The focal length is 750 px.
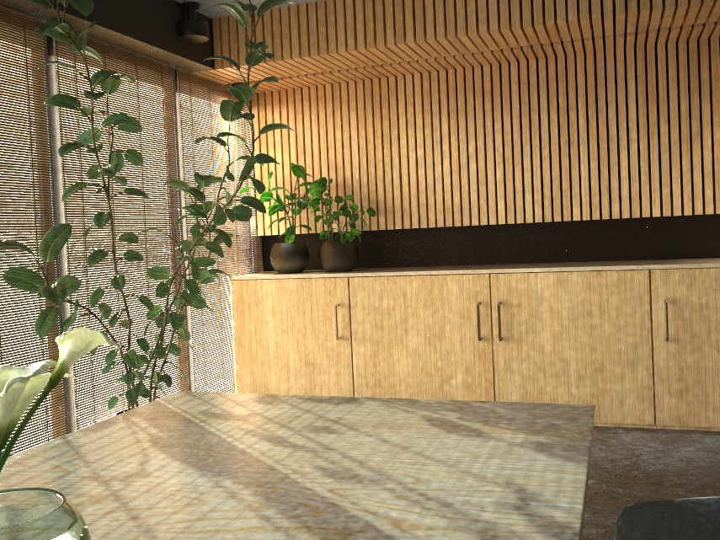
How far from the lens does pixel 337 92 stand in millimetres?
7139

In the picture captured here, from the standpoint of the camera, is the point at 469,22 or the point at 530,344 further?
the point at 530,344

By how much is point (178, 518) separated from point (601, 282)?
4.70 m

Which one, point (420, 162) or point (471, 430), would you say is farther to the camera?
point (420, 162)

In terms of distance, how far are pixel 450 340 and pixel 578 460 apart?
413 centimetres

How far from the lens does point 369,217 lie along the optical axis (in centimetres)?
713

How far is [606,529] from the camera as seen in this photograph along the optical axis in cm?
398

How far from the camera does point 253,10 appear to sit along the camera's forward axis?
4539mm

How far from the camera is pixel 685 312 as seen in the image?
5713mm

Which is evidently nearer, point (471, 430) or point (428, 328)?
point (471, 430)

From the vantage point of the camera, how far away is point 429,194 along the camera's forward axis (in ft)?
22.7

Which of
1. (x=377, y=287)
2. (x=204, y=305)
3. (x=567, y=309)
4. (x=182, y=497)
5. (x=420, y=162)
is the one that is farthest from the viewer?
(x=420, y=162)

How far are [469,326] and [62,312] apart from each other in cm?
319

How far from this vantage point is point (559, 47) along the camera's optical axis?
20.1 feet

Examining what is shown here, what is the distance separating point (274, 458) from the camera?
2.32m

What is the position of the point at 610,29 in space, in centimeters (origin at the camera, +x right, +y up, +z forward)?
(188, 181, 562)

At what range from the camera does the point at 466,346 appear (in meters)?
6.27

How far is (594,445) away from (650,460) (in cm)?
47

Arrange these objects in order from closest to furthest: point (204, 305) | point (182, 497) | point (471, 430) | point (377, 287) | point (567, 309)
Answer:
point (182, 497) → point (471, 430) → point (204, 305) → point (567, 309) → point (377, 287)

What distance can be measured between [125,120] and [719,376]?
4.59 metres

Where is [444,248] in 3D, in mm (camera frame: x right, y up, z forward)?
(798, 200, 7101)

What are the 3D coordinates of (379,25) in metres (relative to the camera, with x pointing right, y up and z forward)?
(0.15, 1.91, 5.79)

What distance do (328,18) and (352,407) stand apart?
3.92 meters
